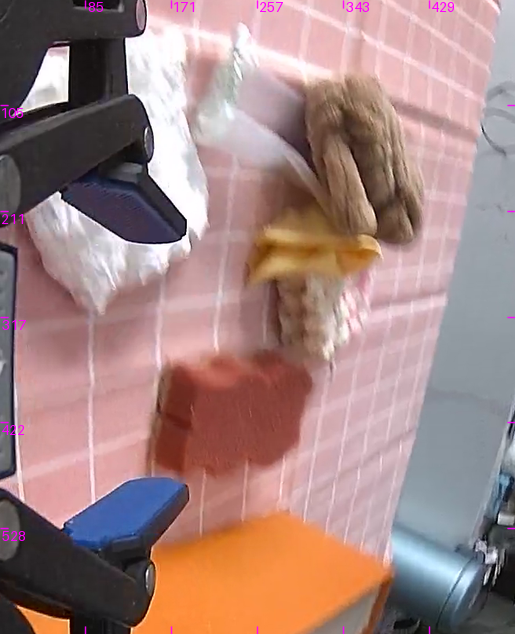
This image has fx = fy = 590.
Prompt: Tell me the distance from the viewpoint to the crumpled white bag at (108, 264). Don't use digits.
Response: twenty-six centimetres

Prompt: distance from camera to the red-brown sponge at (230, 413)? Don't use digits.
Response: thirty-four centimetres

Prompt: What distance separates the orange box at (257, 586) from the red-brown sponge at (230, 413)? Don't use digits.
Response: twelve centimetres

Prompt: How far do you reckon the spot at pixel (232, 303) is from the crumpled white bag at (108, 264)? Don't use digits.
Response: twelve centimetres

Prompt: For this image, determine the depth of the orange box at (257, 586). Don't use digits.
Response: thirty-five centimetres

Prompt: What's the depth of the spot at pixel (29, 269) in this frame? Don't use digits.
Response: twenty-five centimetres

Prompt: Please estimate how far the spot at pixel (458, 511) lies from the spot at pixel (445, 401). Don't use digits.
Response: thirty-five centimetres

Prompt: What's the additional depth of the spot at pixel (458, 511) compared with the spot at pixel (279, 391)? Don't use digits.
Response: one hundred twenty-seven centimetres

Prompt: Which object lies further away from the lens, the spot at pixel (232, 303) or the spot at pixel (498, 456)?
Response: the spot at pixel (498, 456)

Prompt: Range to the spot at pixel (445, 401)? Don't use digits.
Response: one hundred sixty-five centimetres

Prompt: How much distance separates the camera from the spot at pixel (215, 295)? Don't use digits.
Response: thirty-six centimetres

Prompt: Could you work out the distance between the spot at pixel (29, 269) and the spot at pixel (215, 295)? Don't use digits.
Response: thirteen centimetres

